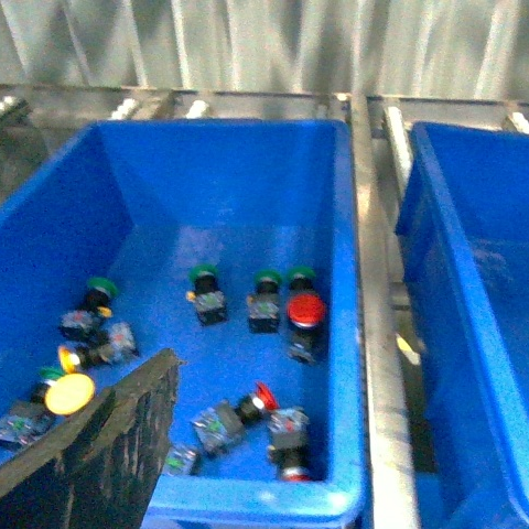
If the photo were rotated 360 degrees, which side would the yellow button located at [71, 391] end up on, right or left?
Left.

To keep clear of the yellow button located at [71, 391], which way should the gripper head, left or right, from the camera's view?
Right.

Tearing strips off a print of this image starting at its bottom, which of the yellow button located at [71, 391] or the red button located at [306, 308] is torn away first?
The yellow button.

